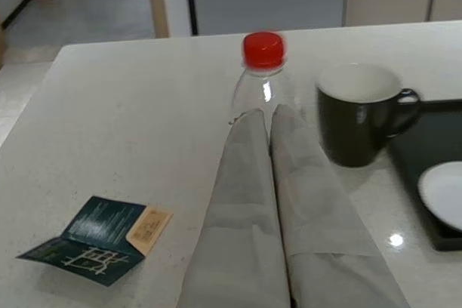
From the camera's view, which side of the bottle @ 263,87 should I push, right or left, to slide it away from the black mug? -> Right
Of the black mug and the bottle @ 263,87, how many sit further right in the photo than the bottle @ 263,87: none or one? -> One
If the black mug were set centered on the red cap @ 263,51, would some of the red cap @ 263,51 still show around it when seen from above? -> No
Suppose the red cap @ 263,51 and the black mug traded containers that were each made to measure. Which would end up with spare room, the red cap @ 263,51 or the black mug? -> The red cap
